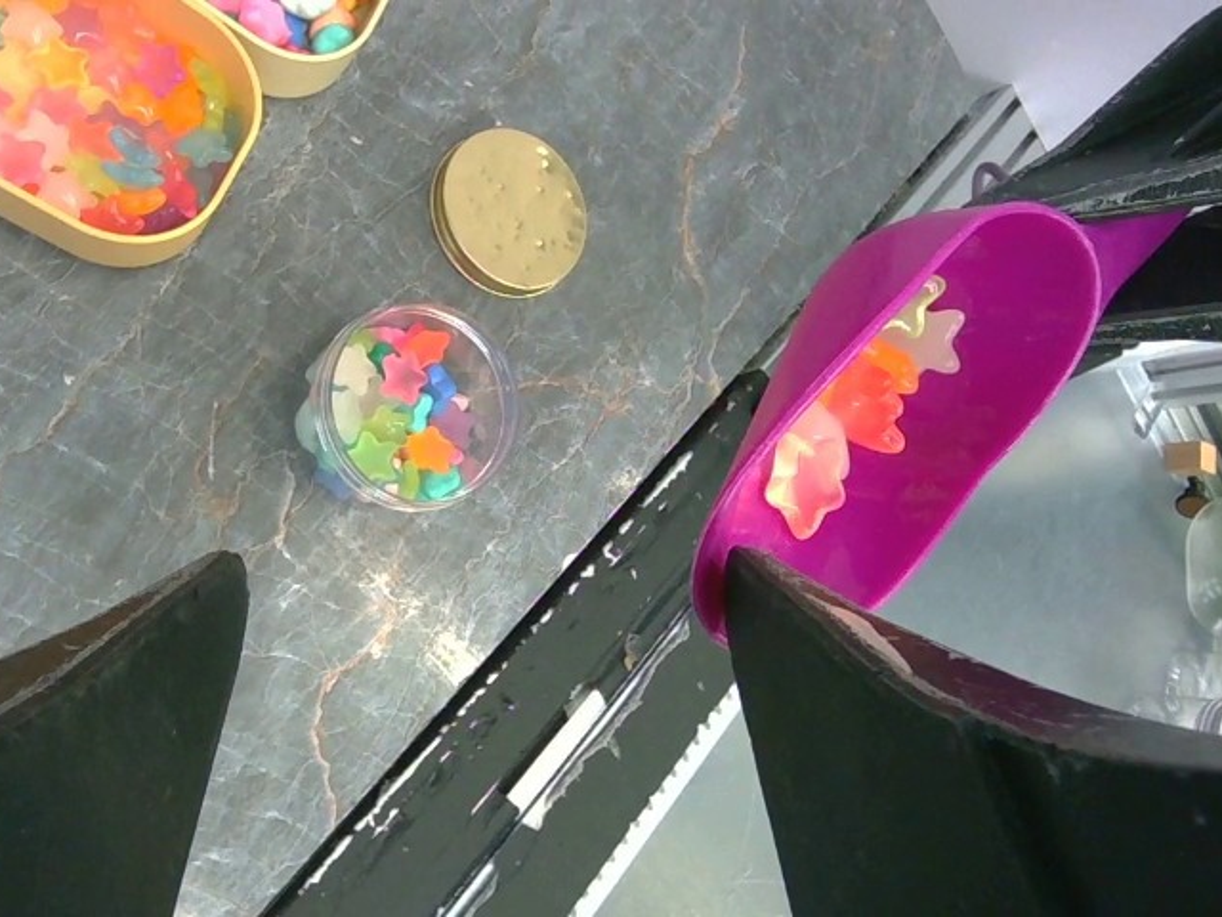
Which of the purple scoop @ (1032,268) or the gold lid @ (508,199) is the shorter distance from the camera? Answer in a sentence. The purple scoop is closer to the camera.
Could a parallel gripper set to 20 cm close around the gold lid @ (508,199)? yes
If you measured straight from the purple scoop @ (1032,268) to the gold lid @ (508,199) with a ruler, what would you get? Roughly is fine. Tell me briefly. Somewhere around 27 cm.
